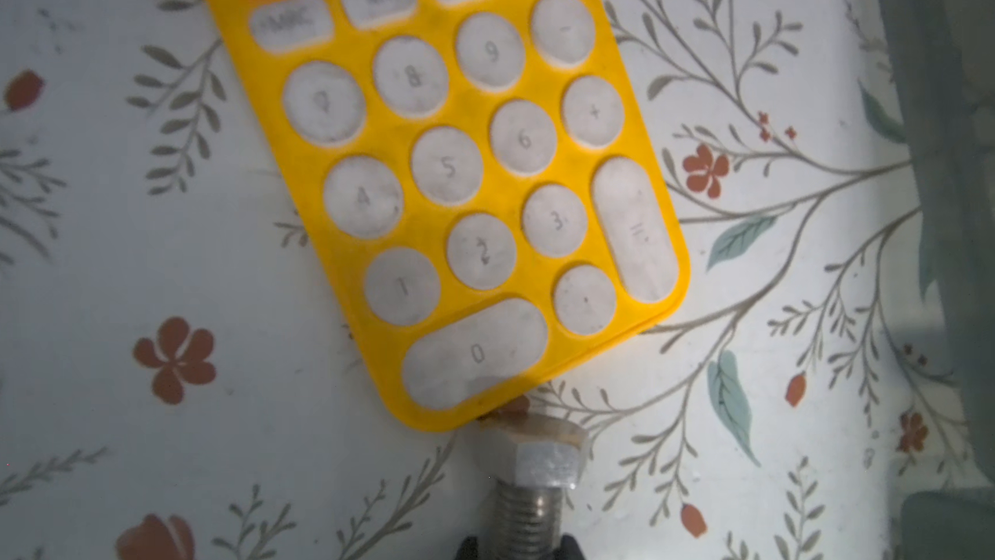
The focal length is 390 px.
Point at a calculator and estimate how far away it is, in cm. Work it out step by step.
Location: (460, 188)
Edges: (302, 220), (627, 79)
Apparent size = √((627 - 302)² + (220 - 79)²) = 354 px
True size ≈ 8.5 cm
Depth = focal length × true size / apparent size = 390 × 8.5 / 354 = 9.4 cm
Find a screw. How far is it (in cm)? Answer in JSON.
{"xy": [533, 471], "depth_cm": 7.9}
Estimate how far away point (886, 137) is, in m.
0.134
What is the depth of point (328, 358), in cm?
9.4
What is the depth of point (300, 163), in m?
0.083
